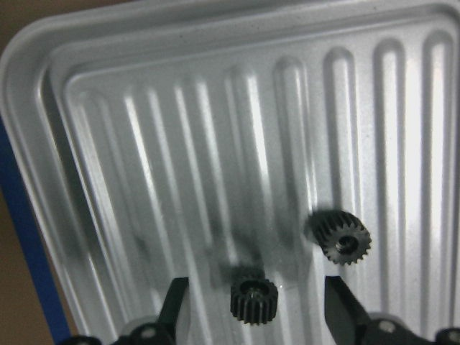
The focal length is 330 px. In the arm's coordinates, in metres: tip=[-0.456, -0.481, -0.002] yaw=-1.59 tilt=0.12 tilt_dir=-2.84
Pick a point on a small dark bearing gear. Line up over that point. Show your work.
Small dark bearing gear: pixel (254, 295)
Going straight down, the gripper lands at: (256, 292)
Error right in the picture ~ -0.001 m
Error up in the picture ~ 0.005 m
Picture right, in the arm's axes = (cos(yaw), sin(yaw)) = (cos(-1.59), sin(-1.59)) = (-0.019, -1.000)
Picture up, in the arm's axes = (-sin(yaw), cos(yaw)) = (1.000, -0.019)
Move = error right * picture right + error up * picture up = -0.001 * (-0.019, -1.000) + 0.005 * (1.000, -0.019) = (0.005, 0.001) m
Goal = tip + move = (-0.456, -0.481) + (0.005, 0.001) = (-0.451, -0.480) m
Distance to move = sqrt(0.005**2 + 0.001**2) = 0.005 m
Lined up already (within 0.02 m)? 0.005 < 0.02, so yes
